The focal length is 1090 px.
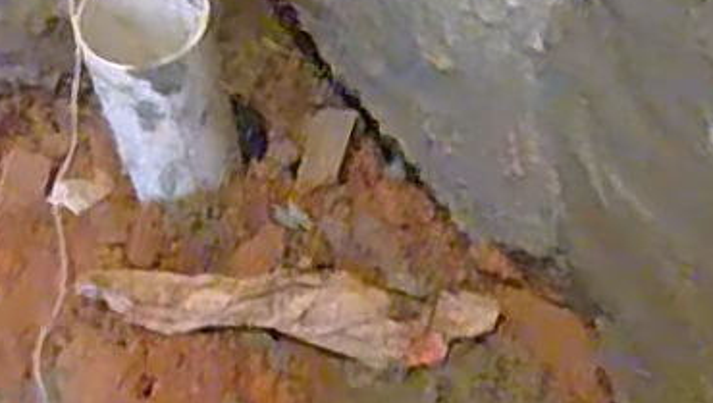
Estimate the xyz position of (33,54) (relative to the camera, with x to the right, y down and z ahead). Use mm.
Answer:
(-262, -119, 880)

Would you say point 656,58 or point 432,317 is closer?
point 656,58

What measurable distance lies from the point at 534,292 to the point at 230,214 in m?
0.230

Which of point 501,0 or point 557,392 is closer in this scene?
point 501,0

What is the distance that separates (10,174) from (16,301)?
0.119 metres

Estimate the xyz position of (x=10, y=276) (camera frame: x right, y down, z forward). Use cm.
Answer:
(-27.1, 5.9, 84.6)

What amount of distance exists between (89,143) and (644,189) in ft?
1.660

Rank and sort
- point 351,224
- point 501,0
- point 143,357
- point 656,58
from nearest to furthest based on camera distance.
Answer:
point 656,58 → point 501,0 → point 143,357 → point 351,224

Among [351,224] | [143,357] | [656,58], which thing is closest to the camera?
[656,58]

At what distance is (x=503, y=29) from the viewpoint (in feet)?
2.081

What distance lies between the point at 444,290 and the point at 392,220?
2.79 inches

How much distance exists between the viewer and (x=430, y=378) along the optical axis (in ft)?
2.570

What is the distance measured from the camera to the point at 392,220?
33.21 inches

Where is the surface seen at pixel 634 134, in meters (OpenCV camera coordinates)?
(0.141, -0.034, 0.561)

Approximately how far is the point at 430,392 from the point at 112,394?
0.733 feet

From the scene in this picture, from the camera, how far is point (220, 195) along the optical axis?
0.833m

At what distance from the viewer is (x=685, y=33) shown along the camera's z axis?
49.2 centimetres

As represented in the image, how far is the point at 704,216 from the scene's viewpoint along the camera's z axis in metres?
0.534

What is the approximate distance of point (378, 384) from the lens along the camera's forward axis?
77.7 centimetres

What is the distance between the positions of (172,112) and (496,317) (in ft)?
0.912

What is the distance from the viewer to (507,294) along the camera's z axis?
79.7 cm

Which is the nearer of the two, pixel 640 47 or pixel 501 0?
pixel 640 47

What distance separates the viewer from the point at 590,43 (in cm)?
56.1
